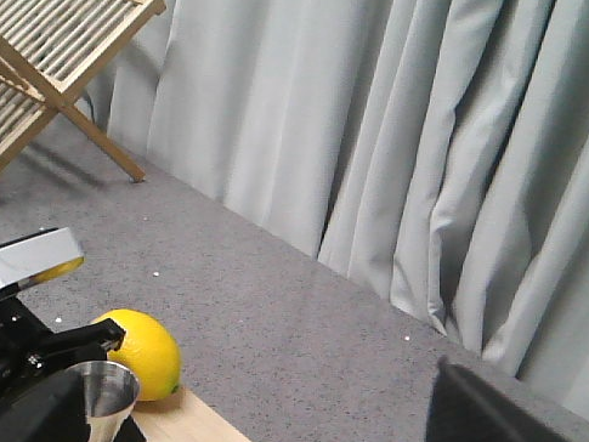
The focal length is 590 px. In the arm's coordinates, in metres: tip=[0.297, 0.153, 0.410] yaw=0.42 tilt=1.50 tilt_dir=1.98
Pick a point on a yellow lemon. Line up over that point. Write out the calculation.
Yellow lemon: pixel (147, 351)
Spot straight below the gripper: below the image
Gap right in the image ≈ -0.054 m
Gap up in the image ≈ 0.290 m
Image right, in the arm's axes = (cos(yaw), sin(yaw)) = (cos(0.42), sin(0.42)) = (0.913, 0.408)
Image up, in the arm's axes = (-sin(yaw), cos(yaw)) = (-0.408, 0.913)
Move = gap right × image right + gap up × image up = -0.054 × (0.913, 0.408) + 0.290 × (-0.408, 0.913) = (-0.168, 0.243) m
New position = tip + move = (0.297, 0.153) + (-0.168, 0.243) = (0.129, 0.396) m
Length of the move = √((-0.168)² + 0.243²) = 0.295 m
Lined up before the move (within 0.02 m)? 0.295 ≥ 0.02, so no
